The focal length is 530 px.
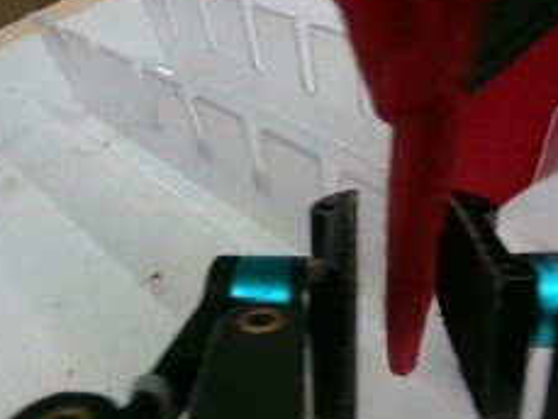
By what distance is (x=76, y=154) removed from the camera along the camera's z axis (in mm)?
318

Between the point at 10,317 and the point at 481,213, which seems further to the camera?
the point at 10,317

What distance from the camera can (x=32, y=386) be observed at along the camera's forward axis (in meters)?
0.213

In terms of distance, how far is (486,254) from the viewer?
8.1cm

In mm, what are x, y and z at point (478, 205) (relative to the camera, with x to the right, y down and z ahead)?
(39, -1, 99)

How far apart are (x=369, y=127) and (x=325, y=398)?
184 mm

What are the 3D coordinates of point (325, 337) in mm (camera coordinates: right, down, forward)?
(7, 20, 81)

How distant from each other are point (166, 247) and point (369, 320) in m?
0.103

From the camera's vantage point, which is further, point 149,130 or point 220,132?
point 149,130

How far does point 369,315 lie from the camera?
0.646ft

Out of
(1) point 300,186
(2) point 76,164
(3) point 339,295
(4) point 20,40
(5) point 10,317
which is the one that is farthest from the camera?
(4) point 20,40

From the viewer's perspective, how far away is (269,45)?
0.266 metres

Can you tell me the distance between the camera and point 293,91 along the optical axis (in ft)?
0.897

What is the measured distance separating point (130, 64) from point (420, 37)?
18.8 cm

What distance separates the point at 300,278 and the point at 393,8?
0.144 ft

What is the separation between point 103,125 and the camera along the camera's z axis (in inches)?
13.10

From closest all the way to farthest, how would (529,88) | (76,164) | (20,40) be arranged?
(529,88) → (76,164) → (20,40)

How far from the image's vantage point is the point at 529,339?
0.076 metres

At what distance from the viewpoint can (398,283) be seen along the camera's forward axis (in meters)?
0.094

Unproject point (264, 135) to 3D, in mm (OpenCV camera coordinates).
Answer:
(-4, -25, 183)

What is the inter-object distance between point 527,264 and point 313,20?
32.8 cm

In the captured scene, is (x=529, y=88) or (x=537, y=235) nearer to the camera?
(x=529, y=88)
